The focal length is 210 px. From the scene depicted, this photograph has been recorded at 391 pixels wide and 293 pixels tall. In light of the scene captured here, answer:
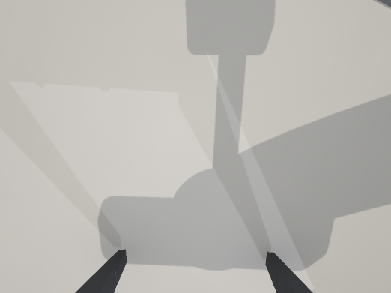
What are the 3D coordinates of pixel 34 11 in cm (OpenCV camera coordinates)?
(-8.7, -7.3, 11.8)

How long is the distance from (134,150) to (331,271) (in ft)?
0.532

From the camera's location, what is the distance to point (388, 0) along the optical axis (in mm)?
819

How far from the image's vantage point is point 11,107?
5.16 inches

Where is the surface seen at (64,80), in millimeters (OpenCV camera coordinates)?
(-76, -38, 126)

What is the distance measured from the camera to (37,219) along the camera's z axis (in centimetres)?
14.9

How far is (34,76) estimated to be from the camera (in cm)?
12.6

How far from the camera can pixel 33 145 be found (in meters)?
0.136

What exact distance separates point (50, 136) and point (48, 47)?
0.052 meters

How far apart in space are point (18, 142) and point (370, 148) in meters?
0.219

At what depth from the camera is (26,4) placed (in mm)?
117

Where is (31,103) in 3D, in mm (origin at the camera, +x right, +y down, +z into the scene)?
(-99, -26, 130)

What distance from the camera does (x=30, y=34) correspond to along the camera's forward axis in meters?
0.121

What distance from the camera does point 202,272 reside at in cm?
15.5

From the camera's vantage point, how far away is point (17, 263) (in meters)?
0.159
